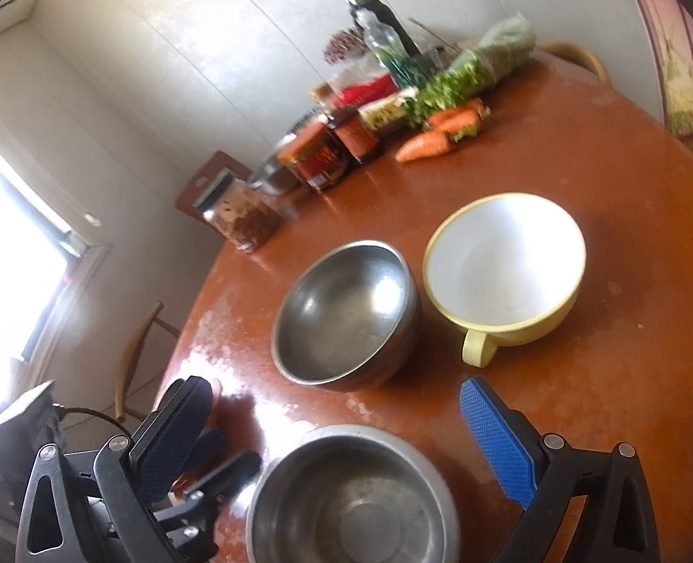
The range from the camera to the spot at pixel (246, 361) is 34.2 centimetres.
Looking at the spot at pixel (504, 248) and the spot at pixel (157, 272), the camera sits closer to the spot at pixel (504, 248).
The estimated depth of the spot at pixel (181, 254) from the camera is 124.7 centimetres.
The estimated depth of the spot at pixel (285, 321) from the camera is 23.5 centimetres.
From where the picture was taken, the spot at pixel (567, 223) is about 15.0 centimetres away.
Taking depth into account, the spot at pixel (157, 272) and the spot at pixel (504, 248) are 131.5 centimetres apart.
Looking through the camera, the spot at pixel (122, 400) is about 70.9 centimetres away.
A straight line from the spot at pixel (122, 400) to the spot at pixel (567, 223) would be 111.5 centimetres long.
